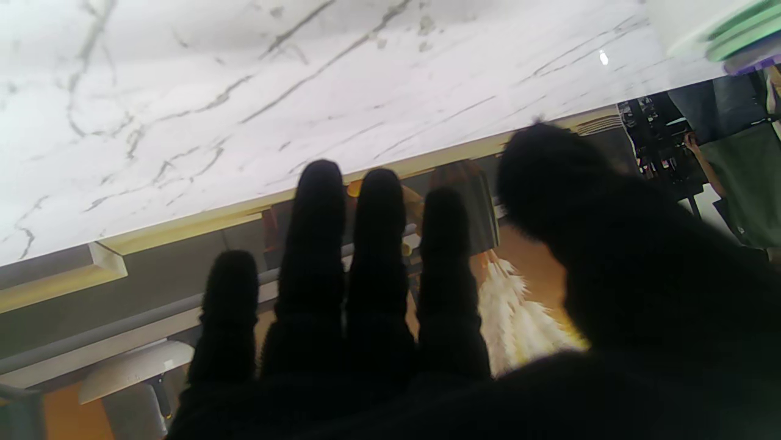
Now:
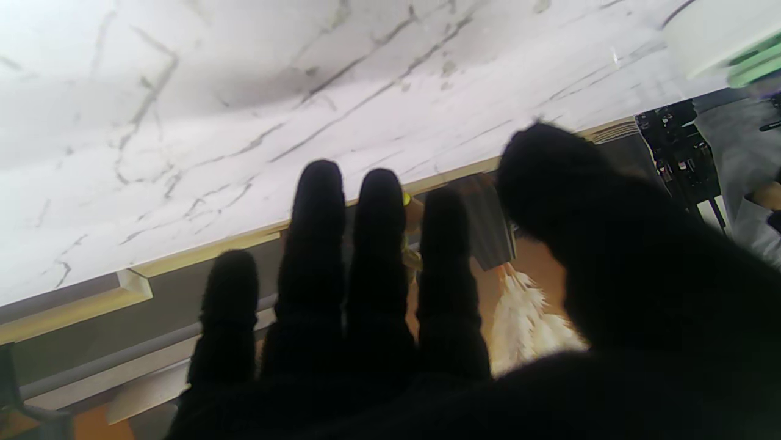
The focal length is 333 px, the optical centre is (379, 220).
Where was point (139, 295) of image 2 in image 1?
[113, 273]
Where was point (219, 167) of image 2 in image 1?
[185, 125]
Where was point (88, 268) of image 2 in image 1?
[54, 238]
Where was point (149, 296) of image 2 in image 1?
[124, 274]
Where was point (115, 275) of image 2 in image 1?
[86, 250]
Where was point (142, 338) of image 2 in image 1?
[116, 317]
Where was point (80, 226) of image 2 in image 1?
[38, 185]
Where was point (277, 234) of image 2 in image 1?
[258, 215]
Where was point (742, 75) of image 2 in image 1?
[719, 48]
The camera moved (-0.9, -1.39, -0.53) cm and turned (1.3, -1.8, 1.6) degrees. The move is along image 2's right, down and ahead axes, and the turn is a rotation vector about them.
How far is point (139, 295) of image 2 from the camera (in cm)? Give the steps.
Same point in image 1: (113, 273)
Lens distortion: small
With the camera's turn undone = (113, 273) rotated by (-1.3, 1.8, -1.6) degrees = (130, 287)
Shift in x = 130 - 139 = -9 px, too small to triangulate
Depth: about 49.8 cm
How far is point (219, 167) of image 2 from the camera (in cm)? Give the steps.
Same point in image 1: (185, 125)
Lens distortion: small
With the camera's turn undone = (185, 125) rotated by (-1.3, 1.8, -1.6) degrees = (197, 140)
Shift in y = 140 - 167 = -27 px
Pixels from centre = 140 - 220 = -80 px
Depth = (focal length * move down - pixels from centre * move ahead) / shift = (333 * (-1.39) - (-80) * (-0.53)) / (-27) = (-462.87 - 42.4) / (-27) = -505.27 / (-27) = 18.7 cm
